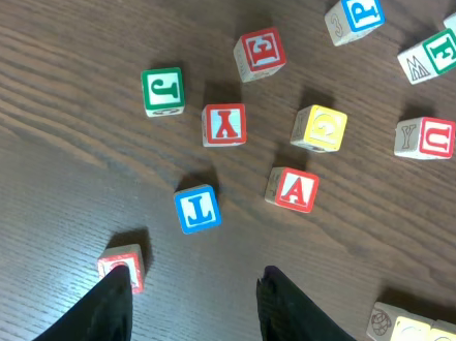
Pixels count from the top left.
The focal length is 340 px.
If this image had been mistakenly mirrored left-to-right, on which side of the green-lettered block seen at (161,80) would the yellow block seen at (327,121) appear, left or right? left
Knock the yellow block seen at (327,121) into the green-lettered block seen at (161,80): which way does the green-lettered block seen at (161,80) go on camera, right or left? left
